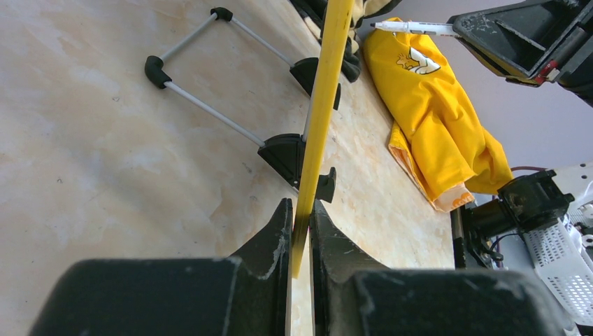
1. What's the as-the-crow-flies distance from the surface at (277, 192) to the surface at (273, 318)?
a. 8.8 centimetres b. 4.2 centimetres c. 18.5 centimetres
c
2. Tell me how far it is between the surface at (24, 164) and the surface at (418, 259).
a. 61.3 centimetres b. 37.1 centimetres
b
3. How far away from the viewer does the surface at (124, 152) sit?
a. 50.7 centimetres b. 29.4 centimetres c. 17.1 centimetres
c
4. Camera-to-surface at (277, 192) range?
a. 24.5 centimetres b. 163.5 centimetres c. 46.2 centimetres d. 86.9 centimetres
a
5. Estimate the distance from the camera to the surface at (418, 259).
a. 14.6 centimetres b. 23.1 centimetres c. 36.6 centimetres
c
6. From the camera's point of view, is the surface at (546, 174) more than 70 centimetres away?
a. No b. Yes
a
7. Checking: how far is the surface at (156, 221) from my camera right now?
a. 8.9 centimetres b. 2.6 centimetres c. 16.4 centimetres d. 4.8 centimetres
c
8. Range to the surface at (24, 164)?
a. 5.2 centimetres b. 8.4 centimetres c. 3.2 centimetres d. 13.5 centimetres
d
